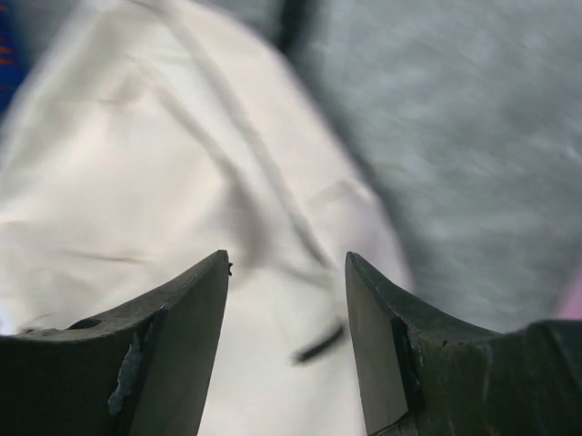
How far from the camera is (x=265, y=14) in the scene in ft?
0.886

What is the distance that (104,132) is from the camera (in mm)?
278

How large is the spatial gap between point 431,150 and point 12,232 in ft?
1.211

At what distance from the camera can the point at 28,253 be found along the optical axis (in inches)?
12.92

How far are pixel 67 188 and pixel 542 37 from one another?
0.358 m

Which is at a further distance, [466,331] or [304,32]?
[304,32]

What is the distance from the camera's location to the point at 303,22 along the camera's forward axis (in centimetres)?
26.0

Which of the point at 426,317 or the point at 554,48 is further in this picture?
the point at 554,48

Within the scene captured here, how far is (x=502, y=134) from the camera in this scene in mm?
211

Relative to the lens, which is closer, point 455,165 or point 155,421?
point 155,421

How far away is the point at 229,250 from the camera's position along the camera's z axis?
0.256m

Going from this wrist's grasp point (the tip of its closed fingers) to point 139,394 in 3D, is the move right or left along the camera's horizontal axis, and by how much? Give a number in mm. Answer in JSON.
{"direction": "left", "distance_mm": 25}

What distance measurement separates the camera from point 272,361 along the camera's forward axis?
10.25 inches

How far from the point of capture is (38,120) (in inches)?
11.13

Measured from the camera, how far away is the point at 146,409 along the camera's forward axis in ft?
0.240

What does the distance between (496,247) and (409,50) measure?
13.6 centimetres

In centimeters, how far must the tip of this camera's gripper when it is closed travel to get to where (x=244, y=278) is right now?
12.1

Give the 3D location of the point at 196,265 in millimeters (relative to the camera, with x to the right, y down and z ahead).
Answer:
(-35, 17, 122)

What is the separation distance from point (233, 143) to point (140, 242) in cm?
10.9

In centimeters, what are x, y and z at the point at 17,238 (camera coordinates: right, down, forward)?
(-26.1, 2.1, 32.8)

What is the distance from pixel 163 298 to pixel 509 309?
0.684 ft

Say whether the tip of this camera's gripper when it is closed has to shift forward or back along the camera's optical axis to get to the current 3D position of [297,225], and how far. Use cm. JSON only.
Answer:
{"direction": "forward", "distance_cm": 9.5}

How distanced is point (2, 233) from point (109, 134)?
16.2 centimetres

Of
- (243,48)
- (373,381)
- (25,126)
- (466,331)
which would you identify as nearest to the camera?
(466,331)

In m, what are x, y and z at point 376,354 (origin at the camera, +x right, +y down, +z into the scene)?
(0.019, 0.034, 0.086)

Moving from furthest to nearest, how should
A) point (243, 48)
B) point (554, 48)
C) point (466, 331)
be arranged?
point (243, 48), point (554, 48), point (466, 331)

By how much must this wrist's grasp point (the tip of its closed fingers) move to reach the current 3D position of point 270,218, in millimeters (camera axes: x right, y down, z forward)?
(-14, -17, 101)
